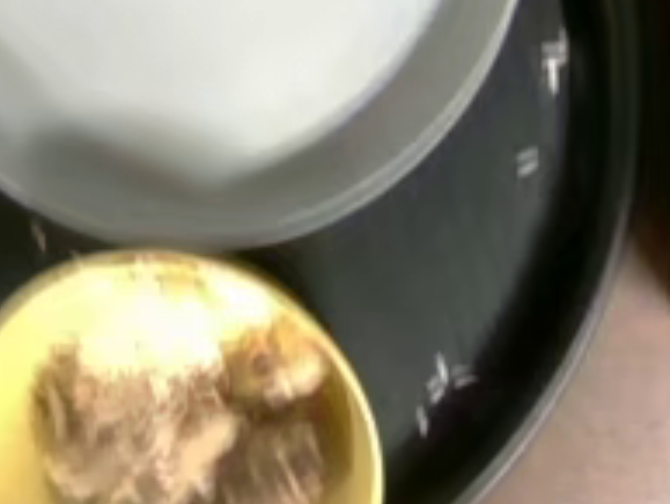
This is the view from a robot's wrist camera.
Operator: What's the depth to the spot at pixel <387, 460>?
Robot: about 364 millimetres
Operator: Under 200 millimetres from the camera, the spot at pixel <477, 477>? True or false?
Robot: false
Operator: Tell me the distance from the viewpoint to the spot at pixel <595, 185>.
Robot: about 336 millimetres
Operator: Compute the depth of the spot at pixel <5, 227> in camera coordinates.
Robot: about 349 millimetres
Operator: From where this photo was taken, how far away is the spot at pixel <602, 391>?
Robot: about 356 millimetres
